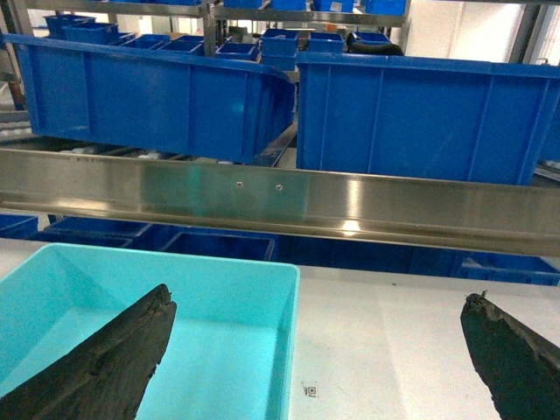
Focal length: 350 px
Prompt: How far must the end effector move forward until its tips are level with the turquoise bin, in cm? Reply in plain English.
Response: Ignoring sideways offset, the turquoise bin is ahead of the fingertips along the approach axis by 18.7 centimetres.

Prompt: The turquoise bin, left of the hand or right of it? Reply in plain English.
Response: From the hand's current position, the turquoise bin is to the left.

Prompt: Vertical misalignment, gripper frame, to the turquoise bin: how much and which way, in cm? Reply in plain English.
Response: For the arm to point straight at the turquoise bin, its up/down shift in the gripper's own frame is 28.7 centimetres down.

